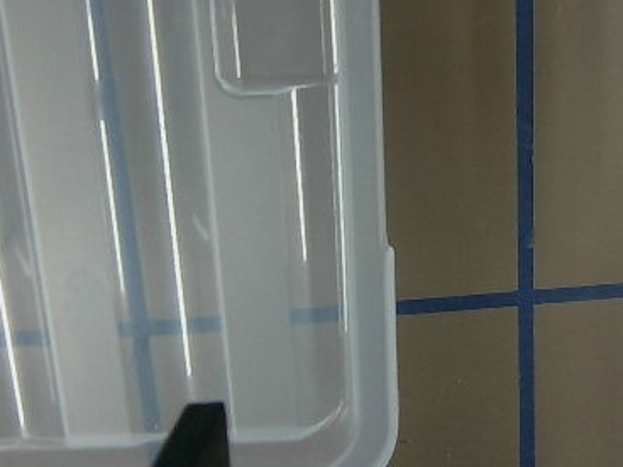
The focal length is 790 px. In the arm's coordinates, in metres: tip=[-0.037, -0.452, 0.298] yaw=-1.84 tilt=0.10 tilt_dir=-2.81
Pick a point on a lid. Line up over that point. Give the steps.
Lid: at (121, 115)
Spot straight below the gripper: (396, 132)
Gap right in the picture ~ -0.156 m
Gap up in the picture ~ 0.016 m
Picture right, in the arm's axes = (cos(yaw), sin(yaw)) = (cos(-1.84), sin(-1.84)) = (-0.266, -0.964)
Picture up, in the arm's axes = (-sin(yaw), cos(yaw)) = (0.964, -0.266)
Move = gap right * picture right + gap up * picture up = -0.156 * (-0.266, -0.964) + 0.016 * (0.964, -0.266) = (0.057, 0.146) m
Target = tip + move = (-0.037, -0.452) + (0.057, 0.146) = (0.020, -0.306) m
Distance to move = sqrt(0.057**2 + 0.146**2) = 0.157 m
Lined up already (within 0.02 m)? 0.157 >= 0.02, so no
